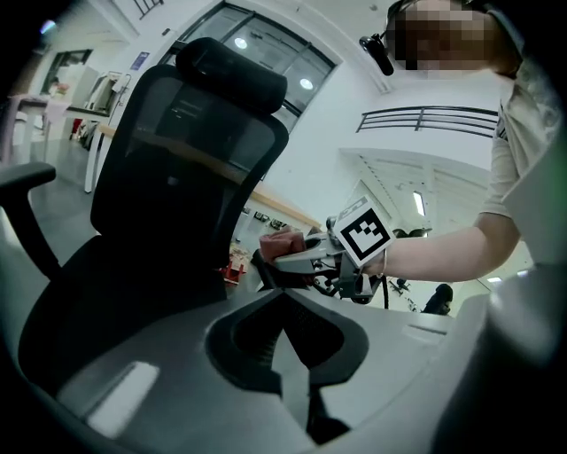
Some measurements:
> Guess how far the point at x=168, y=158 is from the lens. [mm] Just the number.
264
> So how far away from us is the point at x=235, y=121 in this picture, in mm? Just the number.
321
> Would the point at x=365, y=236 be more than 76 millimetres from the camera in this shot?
yes
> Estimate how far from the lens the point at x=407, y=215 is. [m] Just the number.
4.172
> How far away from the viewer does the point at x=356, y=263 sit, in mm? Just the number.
170
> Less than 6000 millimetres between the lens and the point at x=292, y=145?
yes
